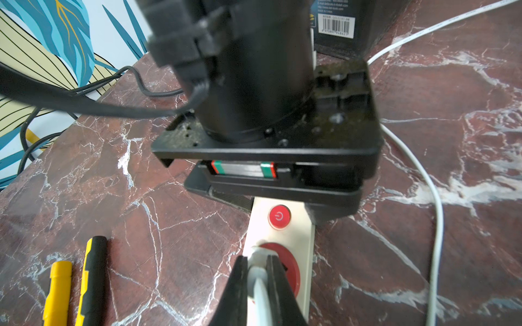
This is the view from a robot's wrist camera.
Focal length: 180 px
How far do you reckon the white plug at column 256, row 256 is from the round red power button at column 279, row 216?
Best guess: 3.9cm.
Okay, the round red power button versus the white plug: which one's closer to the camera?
The white plug is closer to the camera.
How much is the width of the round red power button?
1.7cm or so.
